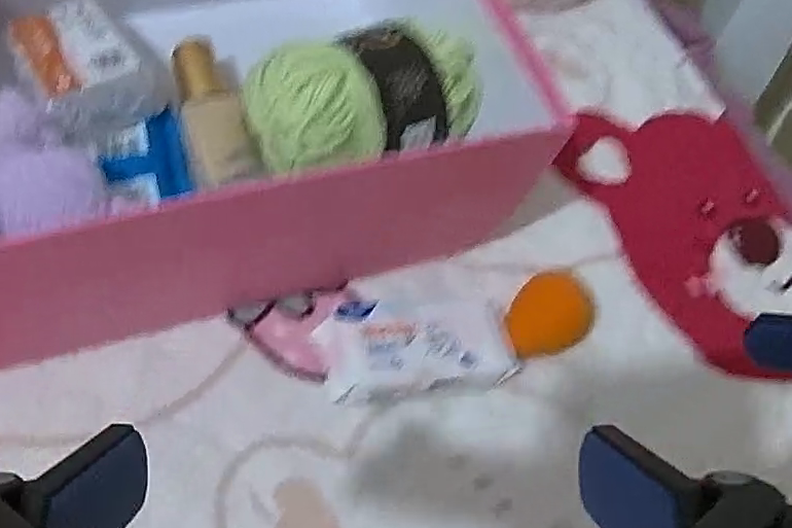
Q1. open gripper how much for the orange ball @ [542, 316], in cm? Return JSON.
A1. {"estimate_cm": 4.7}

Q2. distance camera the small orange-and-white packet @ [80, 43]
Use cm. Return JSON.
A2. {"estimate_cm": 36.2}

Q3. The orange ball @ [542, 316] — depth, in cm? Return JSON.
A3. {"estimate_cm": 36.8}

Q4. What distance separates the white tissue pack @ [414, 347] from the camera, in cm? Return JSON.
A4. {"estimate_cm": 35.1}

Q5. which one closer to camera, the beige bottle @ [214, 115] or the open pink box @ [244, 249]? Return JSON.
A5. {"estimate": "open pink box"}

